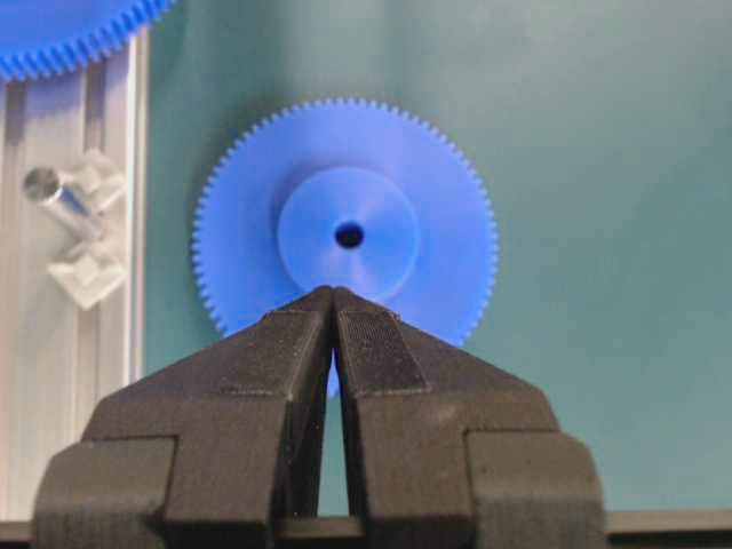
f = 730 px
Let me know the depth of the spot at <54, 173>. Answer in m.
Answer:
It's about 0.229 m away.
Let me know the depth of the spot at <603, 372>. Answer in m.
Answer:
It's about 0.307 m away.
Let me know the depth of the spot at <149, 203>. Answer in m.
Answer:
It's about 0.307 m away.
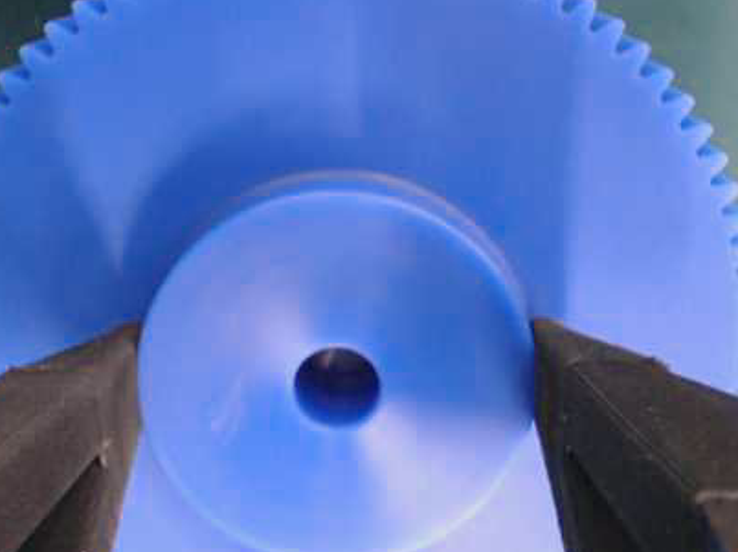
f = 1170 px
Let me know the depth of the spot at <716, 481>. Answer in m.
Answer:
It's about 0.095 m away.
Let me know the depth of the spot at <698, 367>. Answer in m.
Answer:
It's about 0.162 m away.
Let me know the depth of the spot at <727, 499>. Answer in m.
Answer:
It's about 0.092 m away.
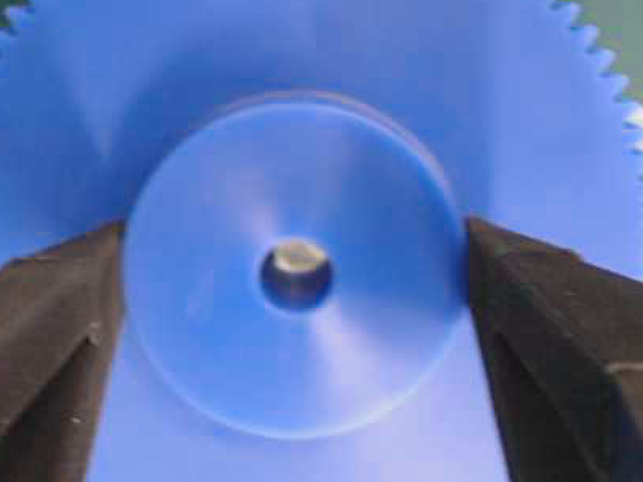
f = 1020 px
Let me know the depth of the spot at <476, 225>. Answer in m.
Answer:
It's about 0.155 m away.
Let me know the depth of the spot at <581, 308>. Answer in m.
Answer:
It's about 0.116 m away.
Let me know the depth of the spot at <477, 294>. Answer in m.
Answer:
It's about 0.147 m away.
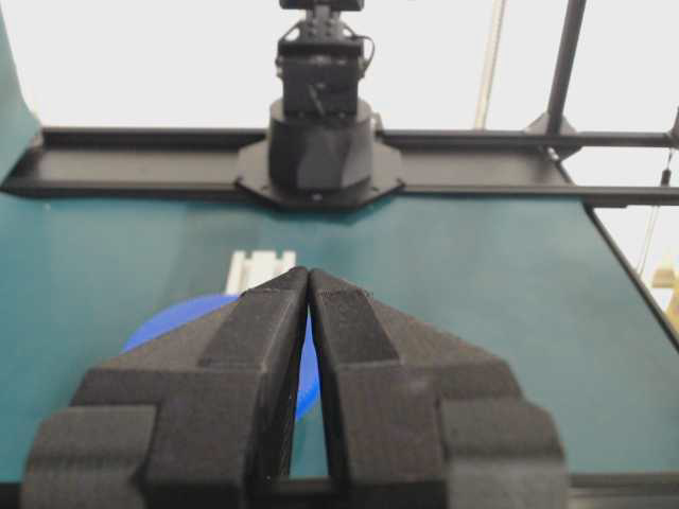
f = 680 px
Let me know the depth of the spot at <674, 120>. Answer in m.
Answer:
It's about 0.962 m away.
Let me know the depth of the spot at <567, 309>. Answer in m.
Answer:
It's about 0.629 m away.
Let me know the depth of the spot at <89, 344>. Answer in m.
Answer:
It's about 0.580 m away.
